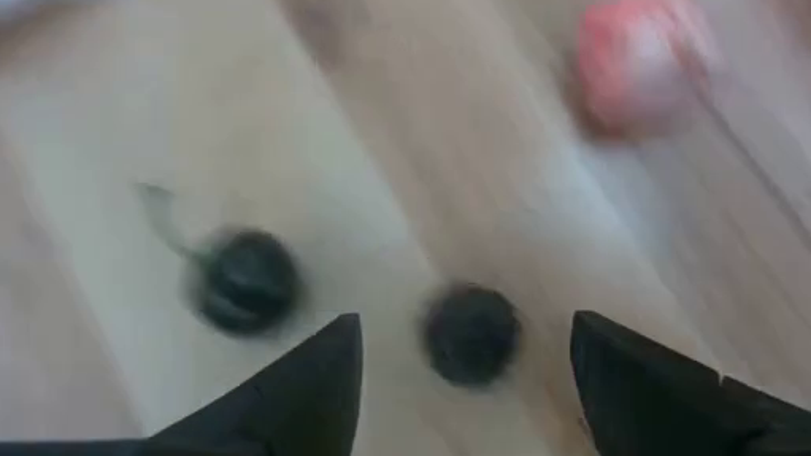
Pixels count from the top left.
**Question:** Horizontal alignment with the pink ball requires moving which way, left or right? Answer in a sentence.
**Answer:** With respect to the fingers, the pink ball is located on the right.

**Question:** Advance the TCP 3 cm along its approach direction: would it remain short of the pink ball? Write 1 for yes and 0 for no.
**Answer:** 0

